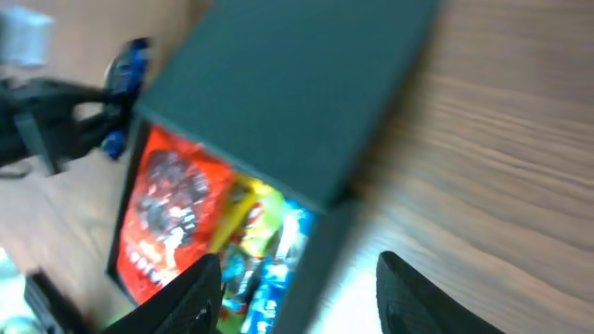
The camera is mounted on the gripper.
[request] From the wrist camera view, how far is the container at column 297, row 83 from the fingertips?
[A] 0.160 m
[B] 0.331 m
[reply] A
